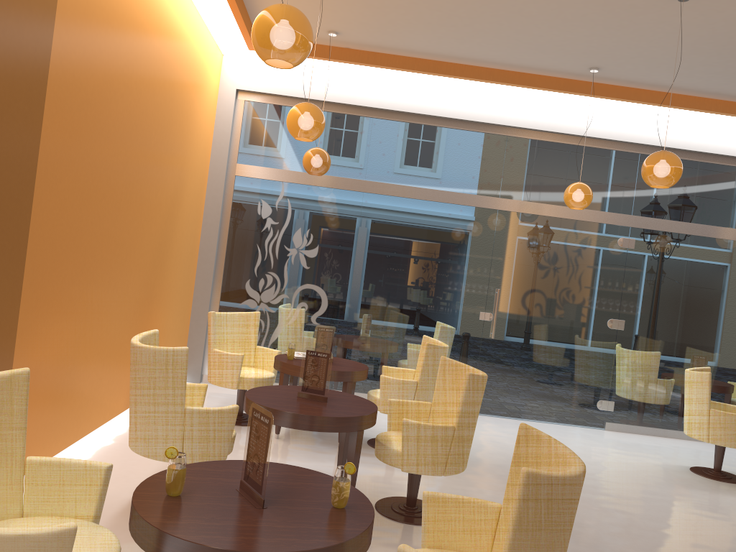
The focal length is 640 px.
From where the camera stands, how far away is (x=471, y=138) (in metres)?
7.68

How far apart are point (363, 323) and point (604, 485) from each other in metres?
3.28

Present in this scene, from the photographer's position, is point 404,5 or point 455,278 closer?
point 404,5

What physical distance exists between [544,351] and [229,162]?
4.41 meters

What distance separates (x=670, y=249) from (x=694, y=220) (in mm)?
465

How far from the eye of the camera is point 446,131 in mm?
7675

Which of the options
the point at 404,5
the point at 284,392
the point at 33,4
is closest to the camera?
the point at 33,4

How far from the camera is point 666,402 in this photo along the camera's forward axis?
7.80 metres

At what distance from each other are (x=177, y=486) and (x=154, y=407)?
1.43m

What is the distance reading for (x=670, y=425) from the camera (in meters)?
7.80

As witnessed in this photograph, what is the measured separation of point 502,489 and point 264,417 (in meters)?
3.23

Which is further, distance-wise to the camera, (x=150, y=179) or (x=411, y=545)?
(x=150, y=179)

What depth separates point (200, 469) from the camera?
8.43ft

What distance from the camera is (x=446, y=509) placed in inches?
104

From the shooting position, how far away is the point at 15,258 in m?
3.38

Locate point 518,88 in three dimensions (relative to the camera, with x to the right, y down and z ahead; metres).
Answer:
(1.74, -2.17, 7.38)

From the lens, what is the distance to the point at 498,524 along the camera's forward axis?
2.58m

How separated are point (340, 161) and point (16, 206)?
4676 mm

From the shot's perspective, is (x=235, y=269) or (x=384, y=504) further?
(x=235, y=269)

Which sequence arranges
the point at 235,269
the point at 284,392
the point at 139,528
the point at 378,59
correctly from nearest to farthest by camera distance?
the point at 139,528
the point at 284,392
the point at 378,59
the point at 235,269

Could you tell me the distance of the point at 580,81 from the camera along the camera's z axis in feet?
23.6

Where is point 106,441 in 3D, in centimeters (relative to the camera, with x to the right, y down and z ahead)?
(-203, 128, 493)

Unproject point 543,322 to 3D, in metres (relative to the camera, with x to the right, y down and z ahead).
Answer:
(2.13, 0.56, 7.74)
